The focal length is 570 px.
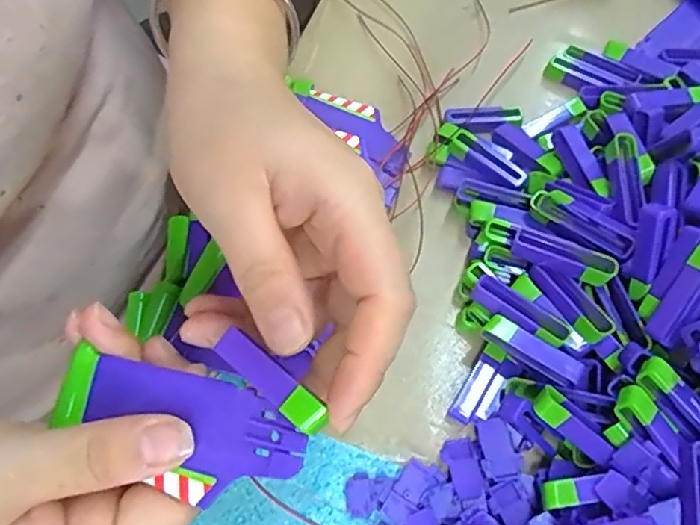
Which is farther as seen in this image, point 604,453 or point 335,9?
point 335,9

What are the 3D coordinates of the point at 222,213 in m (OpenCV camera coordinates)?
(-0.040, -0.015, 0.181)

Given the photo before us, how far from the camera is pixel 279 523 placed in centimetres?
25.3

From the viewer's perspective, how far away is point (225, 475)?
180 mm

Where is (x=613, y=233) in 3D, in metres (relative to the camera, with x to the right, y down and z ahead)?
(0.123, -0.014, 0.262)

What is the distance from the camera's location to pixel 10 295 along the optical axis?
27.7cm

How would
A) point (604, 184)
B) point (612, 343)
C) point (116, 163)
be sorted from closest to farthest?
point (612, 343)
point (604, 184)
point (116, 163)

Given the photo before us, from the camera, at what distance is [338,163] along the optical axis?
0.18 metres

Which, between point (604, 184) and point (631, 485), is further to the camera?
point (604, 184)

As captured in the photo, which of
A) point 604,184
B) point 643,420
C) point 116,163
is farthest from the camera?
point 116,163

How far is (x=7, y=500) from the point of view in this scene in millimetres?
157

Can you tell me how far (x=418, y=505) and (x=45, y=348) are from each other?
206 millimetres

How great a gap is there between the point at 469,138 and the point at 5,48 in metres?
0.21

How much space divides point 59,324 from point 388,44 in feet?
0.80

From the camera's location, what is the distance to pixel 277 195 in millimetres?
184

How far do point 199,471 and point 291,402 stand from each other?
0.04 meters

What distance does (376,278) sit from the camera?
16.7cm

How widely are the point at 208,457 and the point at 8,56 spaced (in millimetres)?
158

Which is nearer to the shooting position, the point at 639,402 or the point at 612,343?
the point at 639,402

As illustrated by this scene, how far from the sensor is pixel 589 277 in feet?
0.83

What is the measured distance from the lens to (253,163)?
0.587 feet

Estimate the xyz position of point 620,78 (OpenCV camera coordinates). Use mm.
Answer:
(157, -106, 326)

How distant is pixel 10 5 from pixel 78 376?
0.429ft
